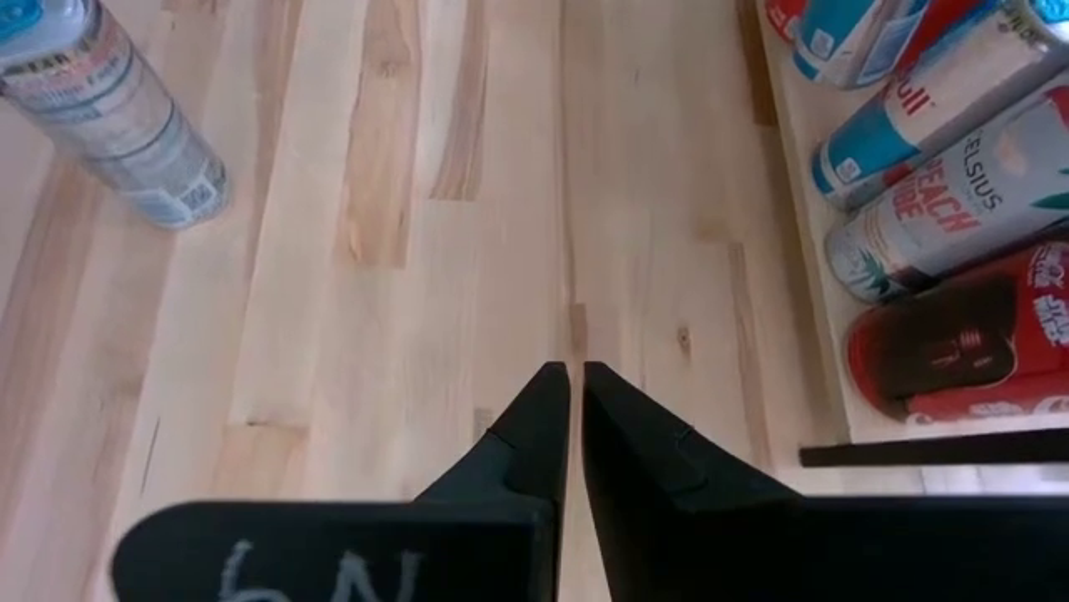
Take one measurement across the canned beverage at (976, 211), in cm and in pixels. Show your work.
Physical span ≈ 4.8 cm
Opposite edges: (938, 154), (1000, 248)
Span in pixels = √((1000 - 938)² + (248 - 154)²) = 113 px
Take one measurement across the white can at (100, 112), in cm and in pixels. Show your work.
Physical span ≈ 5.2 cm
Opposite edges: (59, 145), (154, 71)
Span in pixels = √((154 - 59)² + (145 - 71)²) = 120 px
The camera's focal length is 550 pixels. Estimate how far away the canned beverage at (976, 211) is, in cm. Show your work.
Depth = focal length · physical span / span in pixels = 550 · 4.8 / 113 = 23.4 cm
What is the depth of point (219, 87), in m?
0.350
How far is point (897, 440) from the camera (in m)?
0.253
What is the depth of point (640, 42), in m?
0.407
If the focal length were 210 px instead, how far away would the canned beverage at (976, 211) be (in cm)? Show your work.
Depth = focal length · physical span / span in pixels = 210 · 4.8 / 113 = 8.9 cm
